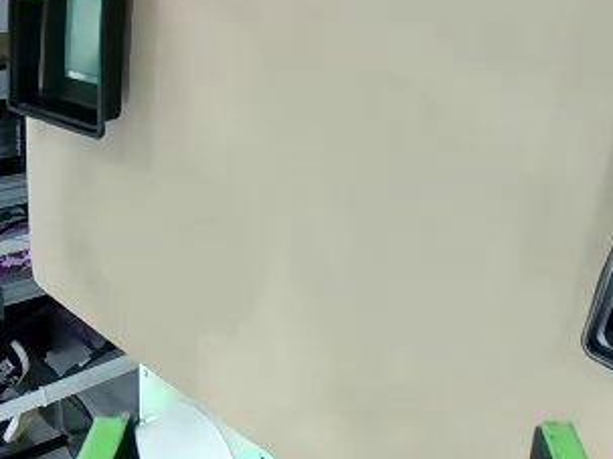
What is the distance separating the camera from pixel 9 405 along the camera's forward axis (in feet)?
6.12

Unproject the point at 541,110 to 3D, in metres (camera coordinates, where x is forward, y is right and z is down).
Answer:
(0.331, 0.112, -0.057)

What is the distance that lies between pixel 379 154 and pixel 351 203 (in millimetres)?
37

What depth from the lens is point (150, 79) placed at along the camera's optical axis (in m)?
0.53

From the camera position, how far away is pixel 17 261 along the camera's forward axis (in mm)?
2131

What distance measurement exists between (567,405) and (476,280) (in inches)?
3.25

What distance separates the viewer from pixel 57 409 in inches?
107.55

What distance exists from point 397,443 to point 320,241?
5.36 inches

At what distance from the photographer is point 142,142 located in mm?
555

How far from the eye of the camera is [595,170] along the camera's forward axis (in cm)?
31.9

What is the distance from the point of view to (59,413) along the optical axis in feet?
9.04

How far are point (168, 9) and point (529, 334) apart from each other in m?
0.34

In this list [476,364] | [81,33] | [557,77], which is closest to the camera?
[557,77]

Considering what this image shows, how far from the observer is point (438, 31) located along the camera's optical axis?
14.17 inches

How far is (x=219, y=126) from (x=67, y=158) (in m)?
0.22

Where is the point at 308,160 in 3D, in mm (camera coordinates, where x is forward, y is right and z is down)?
(441, 1, -42)

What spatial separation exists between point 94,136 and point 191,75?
107mm

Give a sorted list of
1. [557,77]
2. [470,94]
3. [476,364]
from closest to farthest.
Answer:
1. [557,77]
2. [470,94]
3. [476,364]

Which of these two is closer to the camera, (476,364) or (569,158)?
(569,158)

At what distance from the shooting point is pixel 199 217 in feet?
1.73

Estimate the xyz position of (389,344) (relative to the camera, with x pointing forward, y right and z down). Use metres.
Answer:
(0.426, 0.049, 0.069)

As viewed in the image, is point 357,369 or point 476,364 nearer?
point 476,364

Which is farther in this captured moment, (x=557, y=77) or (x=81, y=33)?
(x=81, y=33)
